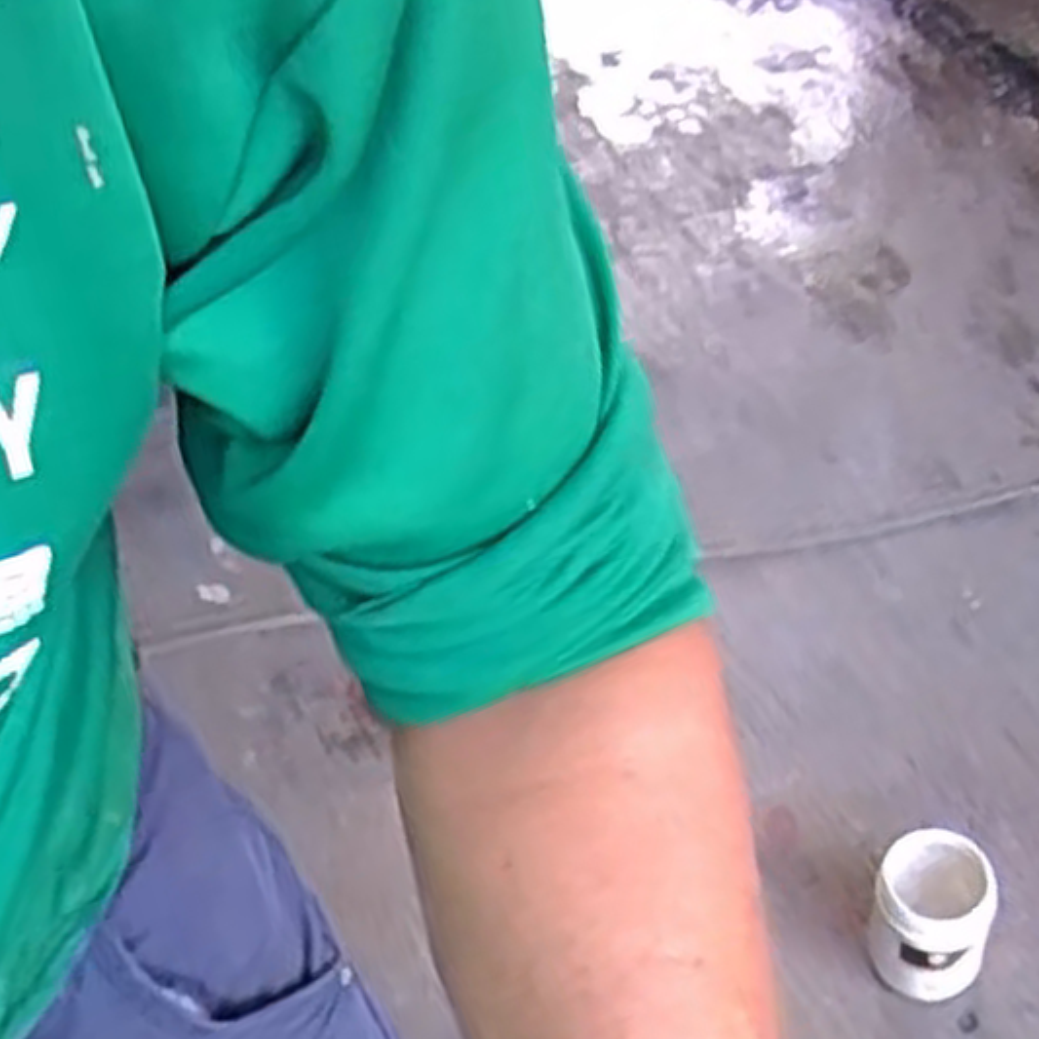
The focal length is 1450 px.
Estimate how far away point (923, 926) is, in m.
1.24
